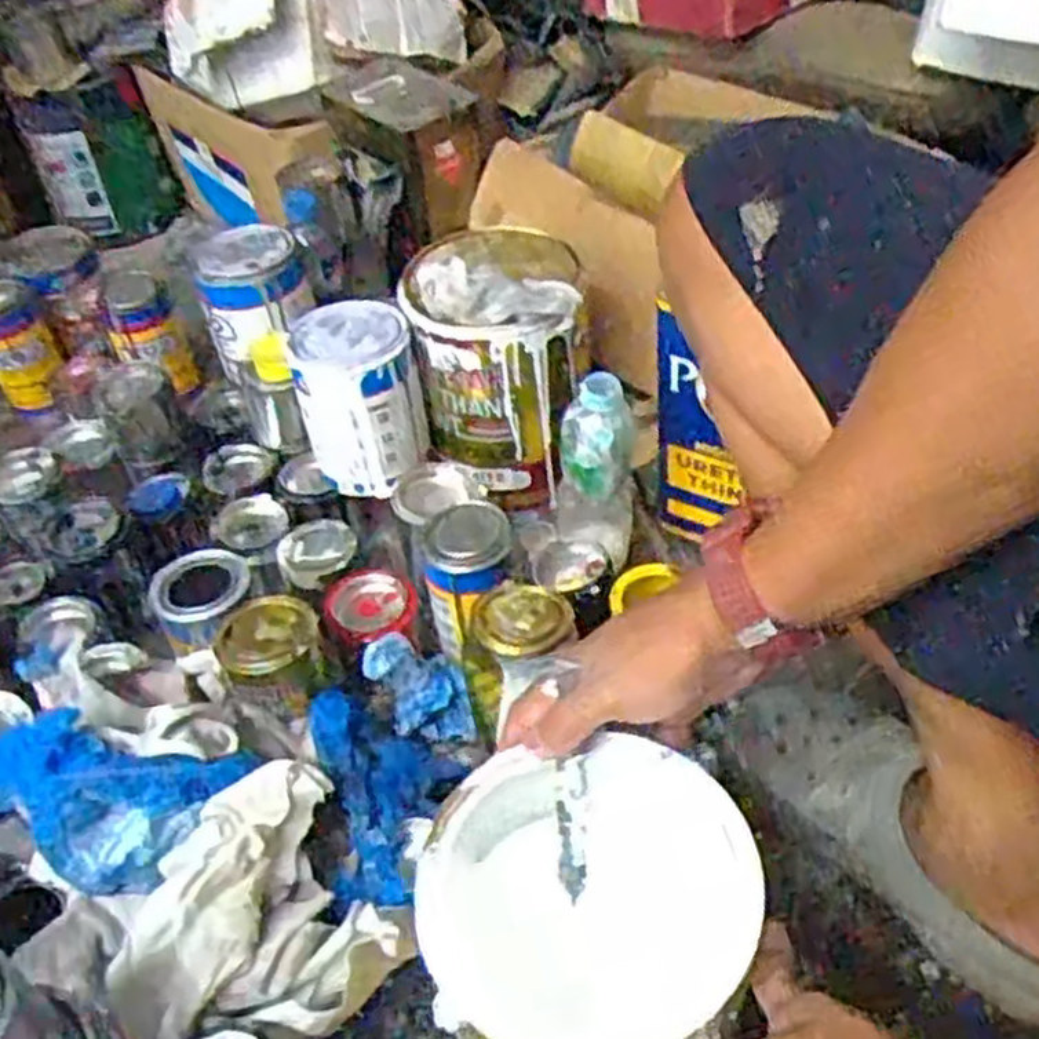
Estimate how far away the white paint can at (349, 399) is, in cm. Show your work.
Endpoints: (338, 301), (383, 499)
Real span ≈ 17.8 cm
Span in the image = √((383 - 338)² + (499 - 301)²) = 203 px
Focal length ≈ 1050 px
Distance from the camera = focal length · real span / span in the image = 1050 · 17.8 / 203 = 92.1 cm
